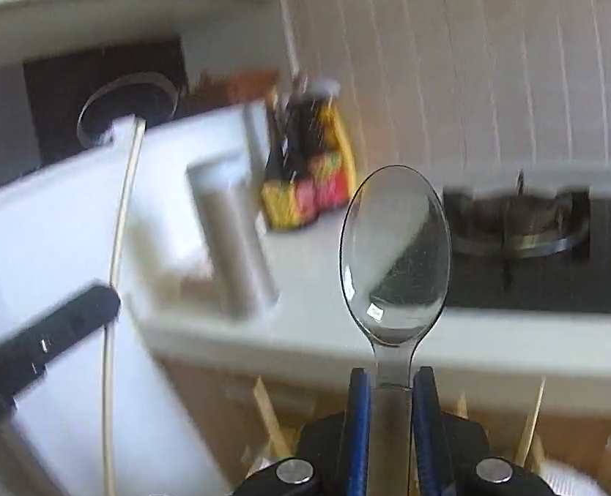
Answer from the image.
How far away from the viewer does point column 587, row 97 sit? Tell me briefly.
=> Looks like 70.8 cm.
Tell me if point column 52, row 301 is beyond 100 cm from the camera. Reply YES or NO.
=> NO
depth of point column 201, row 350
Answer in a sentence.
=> The depth is 58.6 cm.
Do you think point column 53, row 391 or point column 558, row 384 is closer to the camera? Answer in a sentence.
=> Point column 558, row 384 is in front.
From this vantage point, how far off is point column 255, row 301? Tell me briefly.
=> 55.6 cm.
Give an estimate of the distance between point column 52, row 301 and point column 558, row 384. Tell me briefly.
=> About 60.1 cm.
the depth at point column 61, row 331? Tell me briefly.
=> Close to 16.1 cm.
